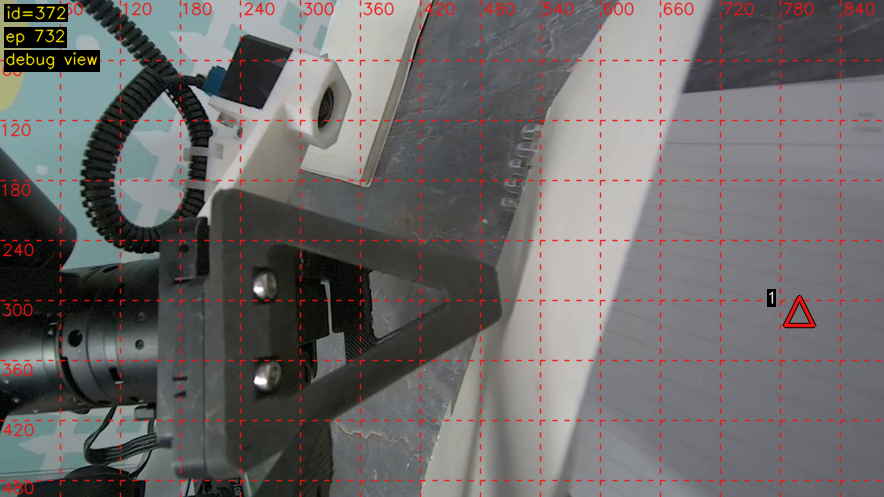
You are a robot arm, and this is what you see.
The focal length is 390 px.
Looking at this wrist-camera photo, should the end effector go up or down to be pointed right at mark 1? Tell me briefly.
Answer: Up.
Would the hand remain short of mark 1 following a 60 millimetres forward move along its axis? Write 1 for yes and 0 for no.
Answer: 0
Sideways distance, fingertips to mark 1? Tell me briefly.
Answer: Probably 119 millimetres to the right.
